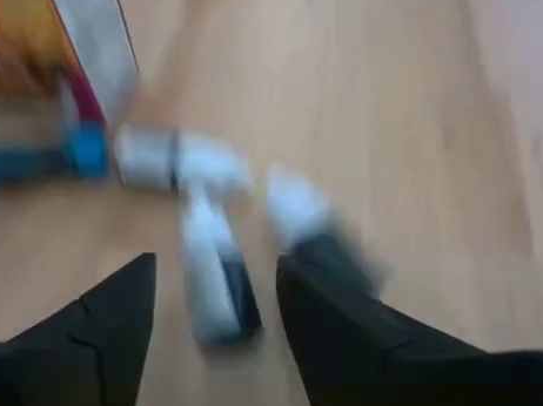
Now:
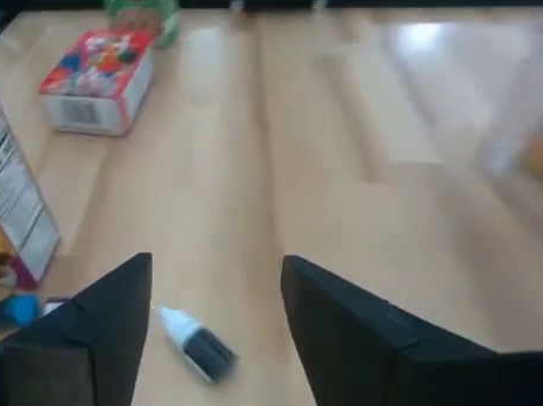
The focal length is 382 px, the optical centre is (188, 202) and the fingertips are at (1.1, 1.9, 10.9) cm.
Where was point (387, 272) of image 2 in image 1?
out of view
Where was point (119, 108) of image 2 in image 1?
out of view
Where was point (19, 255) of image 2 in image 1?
[81, 66]
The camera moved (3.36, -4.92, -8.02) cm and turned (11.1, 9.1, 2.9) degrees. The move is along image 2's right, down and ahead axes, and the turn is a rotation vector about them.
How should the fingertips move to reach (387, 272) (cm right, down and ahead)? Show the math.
In image 1: out of view, so can't triangulate
Depth by eye ≈ 23.5 cm
Right of the camera = (x − centre x) × depth / focal length = (387 − 188) × 23.5 / 382 = 12.2 cm
Down from the camera = (y − centre y) × depth / focal length = (272 − 202) × 23.5 / 382 = 4.3 cm
From the fingertips = (right, down, depth) − fingertips = (12.2, 4.3, 23.5) − (1.1, 1.9, 10.9) = (11.1, 2.4, 12.6) cm
Would the fingertips close on that exact spot? no
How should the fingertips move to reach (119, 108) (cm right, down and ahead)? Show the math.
In image 1: out of view, so can't triangulate
Depth by eye ≈ 31.5 cm
Right of the camera = (x − centre x) × depth / focal length = (119 − 188) × 31.5 / 382 = -5.7 cm
Down from the camera = (y − centre y) × depth / focal length = (108 − 202) × 31.5 / 382 = -7.8 cm
From the fingertips = (right, down, depth) − fingertips = (-5.7, -7.8, 31.5) − (1.1, 1.9, 10.9) = (-6.8, -9.7, 20.6) cm
Would the fingertips close on that exact spot? no
